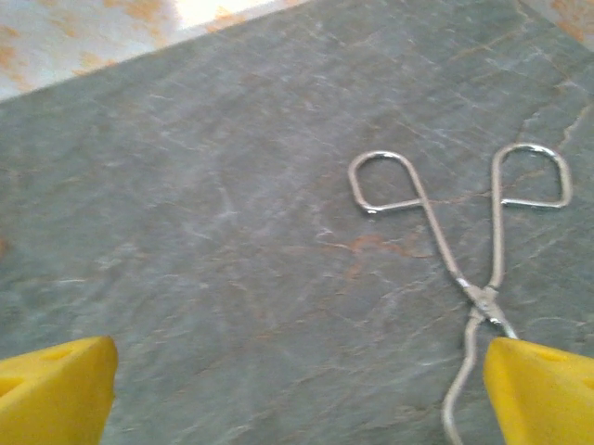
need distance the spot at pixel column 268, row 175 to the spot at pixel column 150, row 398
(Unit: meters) 0.140
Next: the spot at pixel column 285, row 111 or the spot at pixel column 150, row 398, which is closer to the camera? spot at pixel column 150, row 398
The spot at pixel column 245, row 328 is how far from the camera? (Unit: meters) 0.184
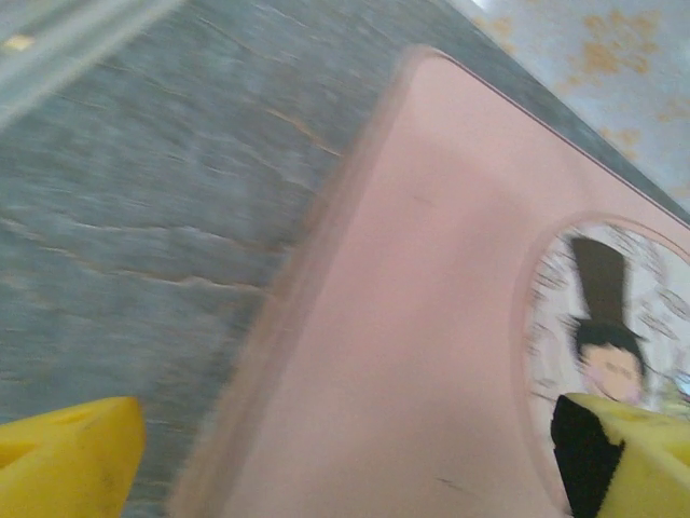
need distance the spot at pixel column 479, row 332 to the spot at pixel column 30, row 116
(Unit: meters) 0.188
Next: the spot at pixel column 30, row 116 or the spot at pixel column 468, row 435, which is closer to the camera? spot at pixel column 468, row 435
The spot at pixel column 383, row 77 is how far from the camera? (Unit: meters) 0.255
